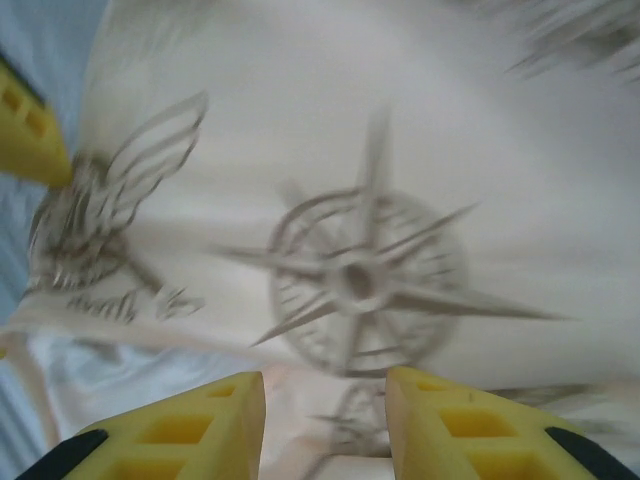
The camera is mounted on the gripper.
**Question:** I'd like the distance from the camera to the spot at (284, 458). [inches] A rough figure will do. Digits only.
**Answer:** 8

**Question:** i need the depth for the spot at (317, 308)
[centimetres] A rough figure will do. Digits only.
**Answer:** 16

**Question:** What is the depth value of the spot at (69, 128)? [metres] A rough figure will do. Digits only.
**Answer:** 0.24

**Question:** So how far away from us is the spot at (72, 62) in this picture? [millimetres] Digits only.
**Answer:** 240

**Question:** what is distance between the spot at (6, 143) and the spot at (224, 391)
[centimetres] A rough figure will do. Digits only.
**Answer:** 16

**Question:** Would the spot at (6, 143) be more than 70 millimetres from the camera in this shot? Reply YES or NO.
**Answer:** YES.

